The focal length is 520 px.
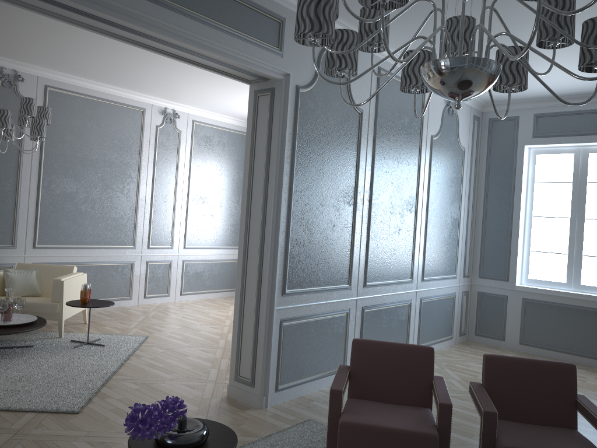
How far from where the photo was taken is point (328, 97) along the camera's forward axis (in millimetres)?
3805

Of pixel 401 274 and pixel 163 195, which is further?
pixel 163 195

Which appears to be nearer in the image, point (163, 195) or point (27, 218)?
point (27, 218)

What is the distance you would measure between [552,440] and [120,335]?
4.02 meters

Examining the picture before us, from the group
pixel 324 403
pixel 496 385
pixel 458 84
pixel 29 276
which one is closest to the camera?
pixel 458 84

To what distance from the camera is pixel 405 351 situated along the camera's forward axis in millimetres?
2805

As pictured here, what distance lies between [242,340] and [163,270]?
3.83 m

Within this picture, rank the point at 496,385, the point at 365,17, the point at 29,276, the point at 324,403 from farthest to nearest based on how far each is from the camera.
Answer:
the point at 29,276 → the point at 324,403 → the point at 496,385 → the point at 365,17

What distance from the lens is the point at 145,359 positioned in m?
4.37

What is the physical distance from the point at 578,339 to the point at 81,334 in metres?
4.95

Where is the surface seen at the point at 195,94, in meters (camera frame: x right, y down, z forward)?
(-1.30, -1.51, 6.50)

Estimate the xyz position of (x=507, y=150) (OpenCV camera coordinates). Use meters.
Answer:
(2.35, -0.72, 5.82)

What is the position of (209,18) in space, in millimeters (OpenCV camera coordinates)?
(-507, -1114, 2931)

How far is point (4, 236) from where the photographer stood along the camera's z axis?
18.2 ft

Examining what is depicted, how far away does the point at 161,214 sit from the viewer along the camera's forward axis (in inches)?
277

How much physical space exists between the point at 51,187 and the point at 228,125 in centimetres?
284

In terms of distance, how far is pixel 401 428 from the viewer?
232 cm

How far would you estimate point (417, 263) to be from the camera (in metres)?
4.98

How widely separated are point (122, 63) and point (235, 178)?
9.88 ft

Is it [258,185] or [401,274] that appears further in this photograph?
[401,274]

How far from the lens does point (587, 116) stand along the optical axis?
5.31 metres

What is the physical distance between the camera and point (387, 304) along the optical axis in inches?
180

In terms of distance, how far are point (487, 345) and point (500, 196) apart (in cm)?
168
